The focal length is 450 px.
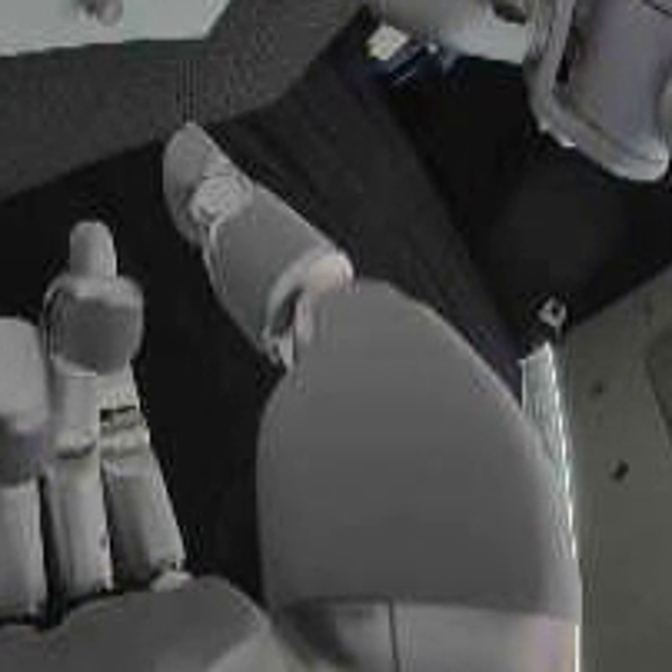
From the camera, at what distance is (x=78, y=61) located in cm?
22.6

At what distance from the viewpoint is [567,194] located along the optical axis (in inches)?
102.17

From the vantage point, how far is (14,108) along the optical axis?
204 mm

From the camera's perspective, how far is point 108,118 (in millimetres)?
316

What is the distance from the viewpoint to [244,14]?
0.366 metres

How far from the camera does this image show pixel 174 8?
0.266m

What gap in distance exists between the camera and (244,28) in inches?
15.45

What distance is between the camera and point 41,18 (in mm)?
166

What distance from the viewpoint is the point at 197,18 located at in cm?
30.4
